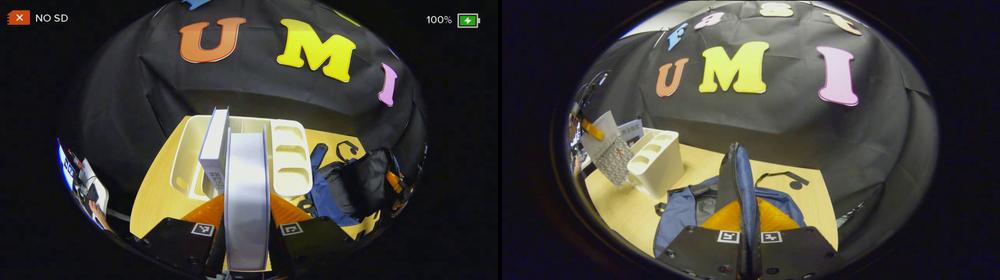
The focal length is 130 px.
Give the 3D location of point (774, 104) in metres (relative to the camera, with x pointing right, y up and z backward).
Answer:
(0.103, 0.217, -0.481)

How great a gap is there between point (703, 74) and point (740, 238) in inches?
28.22

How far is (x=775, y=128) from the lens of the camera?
0.522 metres

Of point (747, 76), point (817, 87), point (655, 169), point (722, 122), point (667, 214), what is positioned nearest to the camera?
point (667, 214)

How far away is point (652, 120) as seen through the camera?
75.4 centimetres

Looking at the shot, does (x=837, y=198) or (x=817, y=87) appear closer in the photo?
(x=817, y=87)

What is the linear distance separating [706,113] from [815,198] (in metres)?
0.664

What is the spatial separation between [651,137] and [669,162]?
0.195 m

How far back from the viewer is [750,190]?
0.428 feet

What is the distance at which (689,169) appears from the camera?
529 millimetres

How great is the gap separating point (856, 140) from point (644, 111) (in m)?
1.398

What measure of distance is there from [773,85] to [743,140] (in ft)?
1.027

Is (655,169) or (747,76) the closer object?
(655,169)

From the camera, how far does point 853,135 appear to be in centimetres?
40.1

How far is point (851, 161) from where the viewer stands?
44.9 centimetres

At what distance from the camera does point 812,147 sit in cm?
51.7

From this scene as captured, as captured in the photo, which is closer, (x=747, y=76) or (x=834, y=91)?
(x=834, y=91)

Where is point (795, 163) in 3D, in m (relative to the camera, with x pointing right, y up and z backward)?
(0.229, -0.066, -0.595)

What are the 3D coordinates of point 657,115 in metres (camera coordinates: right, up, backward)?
(-0.656, 0.295, -0.706)

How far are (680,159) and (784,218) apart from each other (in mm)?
457

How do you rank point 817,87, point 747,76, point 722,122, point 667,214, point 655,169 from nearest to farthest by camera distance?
point 667,214 < point 655,169 < point 817,87 < point 747,76 < point 722,122

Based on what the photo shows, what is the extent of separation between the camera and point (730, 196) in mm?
139

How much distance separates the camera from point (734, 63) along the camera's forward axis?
450 mm
